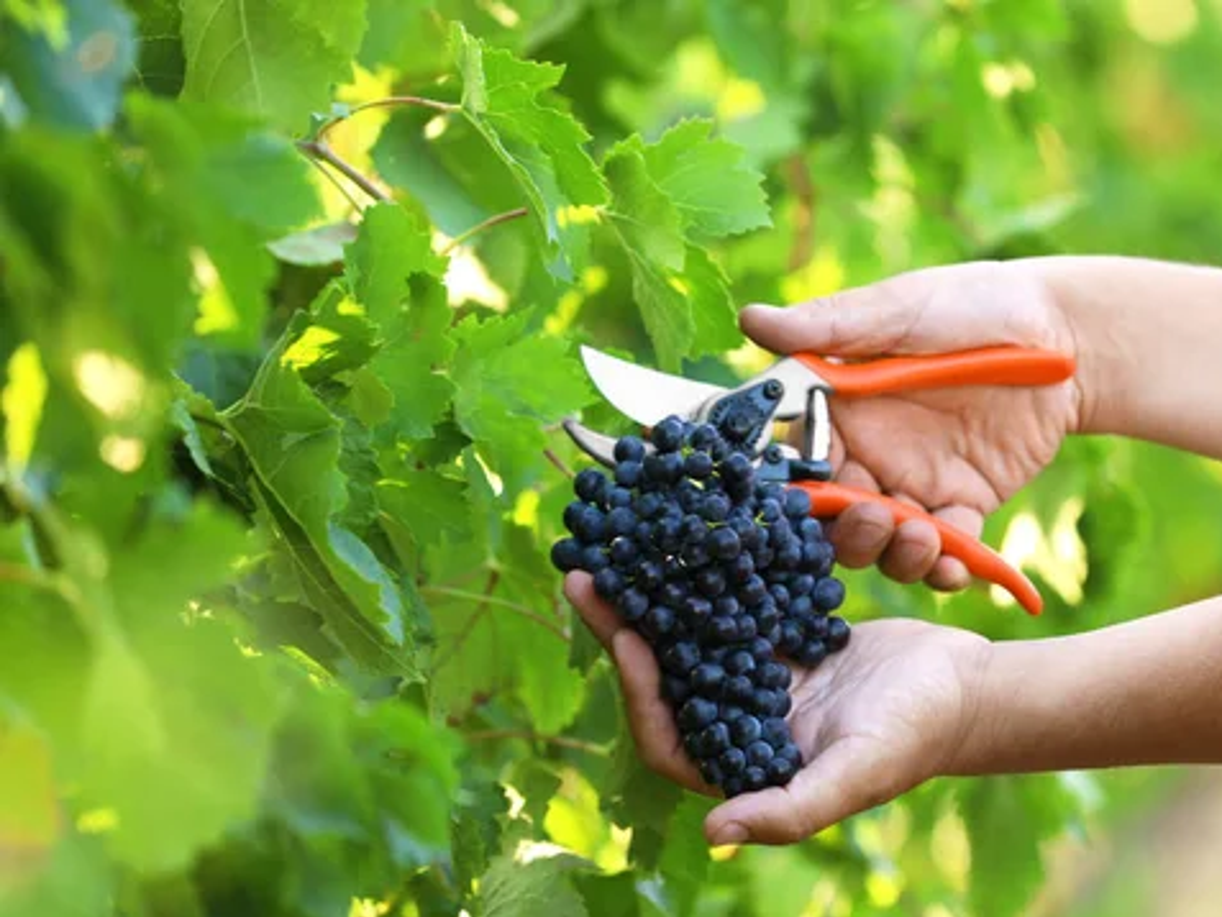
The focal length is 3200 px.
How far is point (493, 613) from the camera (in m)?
1.305
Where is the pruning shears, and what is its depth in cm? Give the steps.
Position in the image: (810, 423)
Endpoints: (600, 393), (1067, 377)
Span in the image = √((1067 - 600)² + (393 - 377)²) = 467 px
Actual span ≈ 19.5 cm
Depth = focal length · actual span / span in the image = 3200 · 19.5 / 467 = 133.6 cm
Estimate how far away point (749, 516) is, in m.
1.201
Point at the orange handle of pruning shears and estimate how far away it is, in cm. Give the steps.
Position in the image: (944, 370)
Endpoints: (792, 357), (1072, 365)
Span in the image = √((1072 - 792)² + (365 - 357)²) = 280 px
Actual span ≈ 12.3 cm
Depth = focal length · actual span / span in the image = 3200 · 12.3 / 280 = 140.6 cm
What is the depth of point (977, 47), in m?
1.666
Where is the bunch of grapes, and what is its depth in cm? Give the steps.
Position in the image: (710, 590)
Endpoints: (651, 431), (790, 779)
Span in the image = √((790 - 651)² + (779 - 431)²) = 375 px
Actual span ≈ 14.1 cm
Depth = focal length · actual span / span in the image = 3200 · 14.1 / 375 = 120.3 cm
